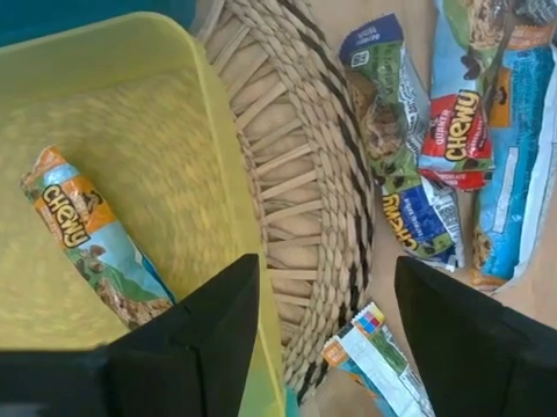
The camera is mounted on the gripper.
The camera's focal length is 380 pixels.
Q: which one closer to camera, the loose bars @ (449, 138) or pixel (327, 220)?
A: loose bars @ (449, 138)
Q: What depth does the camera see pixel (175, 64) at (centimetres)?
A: 19.0
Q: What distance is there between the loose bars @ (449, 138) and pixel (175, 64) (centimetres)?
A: 14.0
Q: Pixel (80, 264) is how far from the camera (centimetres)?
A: 20.0
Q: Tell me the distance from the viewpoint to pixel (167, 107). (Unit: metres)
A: 0.205
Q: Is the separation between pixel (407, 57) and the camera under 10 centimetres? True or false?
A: False
